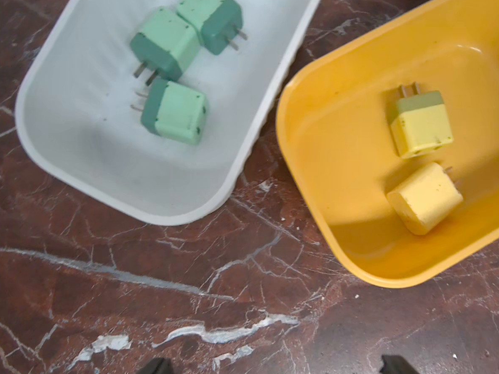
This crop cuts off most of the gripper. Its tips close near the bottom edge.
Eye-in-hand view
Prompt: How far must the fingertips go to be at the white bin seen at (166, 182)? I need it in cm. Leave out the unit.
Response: 20.2

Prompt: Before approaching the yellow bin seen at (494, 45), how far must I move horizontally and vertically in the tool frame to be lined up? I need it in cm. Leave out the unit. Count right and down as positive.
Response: [20.5, -9.8]

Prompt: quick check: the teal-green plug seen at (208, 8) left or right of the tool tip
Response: left

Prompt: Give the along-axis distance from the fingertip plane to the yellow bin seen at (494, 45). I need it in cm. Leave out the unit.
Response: 23.9

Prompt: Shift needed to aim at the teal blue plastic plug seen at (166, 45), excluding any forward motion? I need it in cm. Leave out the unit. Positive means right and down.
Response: [-9.4, -9.7]

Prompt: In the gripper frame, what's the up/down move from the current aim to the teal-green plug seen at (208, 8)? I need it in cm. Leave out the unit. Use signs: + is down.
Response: -12.4

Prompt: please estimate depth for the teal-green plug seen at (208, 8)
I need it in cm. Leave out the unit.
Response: 24.7

